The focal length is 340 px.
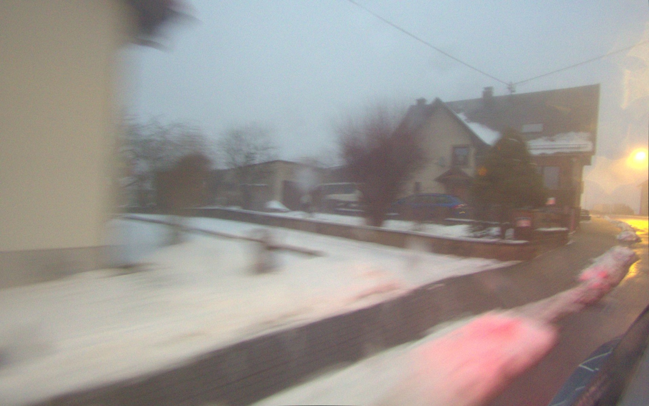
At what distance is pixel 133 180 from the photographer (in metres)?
5.23

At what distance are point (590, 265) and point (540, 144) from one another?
1374 cm

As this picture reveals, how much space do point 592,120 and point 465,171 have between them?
7304 millimetres

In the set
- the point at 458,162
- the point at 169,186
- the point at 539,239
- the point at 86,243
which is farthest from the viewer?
the point at 458,162

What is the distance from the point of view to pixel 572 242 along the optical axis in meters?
11.5

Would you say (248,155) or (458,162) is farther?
(458,162)

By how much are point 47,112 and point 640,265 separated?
1243 centimetres

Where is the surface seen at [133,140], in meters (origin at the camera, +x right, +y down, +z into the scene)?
(-2.87, -0.86, 5.13)

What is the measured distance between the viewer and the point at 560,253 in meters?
8.95

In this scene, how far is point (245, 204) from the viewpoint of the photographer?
13.7 metres

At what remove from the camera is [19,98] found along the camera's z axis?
4147 millimetres

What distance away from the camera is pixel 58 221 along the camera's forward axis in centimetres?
452

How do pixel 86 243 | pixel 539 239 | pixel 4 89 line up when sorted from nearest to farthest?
1. pixel 4 89
2. pixel 86 243
3. pixel 539 239

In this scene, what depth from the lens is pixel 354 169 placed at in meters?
9.91

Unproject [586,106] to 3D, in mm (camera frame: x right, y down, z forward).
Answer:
(16110, -5384, 20274)

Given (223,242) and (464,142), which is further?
(464,142)

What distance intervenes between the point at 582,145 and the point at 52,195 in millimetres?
22085

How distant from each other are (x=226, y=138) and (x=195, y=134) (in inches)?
246

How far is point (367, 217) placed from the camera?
9.77 meters

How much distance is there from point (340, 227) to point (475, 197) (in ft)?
12.5

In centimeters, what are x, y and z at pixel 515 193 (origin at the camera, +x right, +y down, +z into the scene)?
(495, -13, 850)

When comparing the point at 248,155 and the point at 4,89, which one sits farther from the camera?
the point at 248,155

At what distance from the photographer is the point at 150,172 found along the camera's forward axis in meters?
6.62
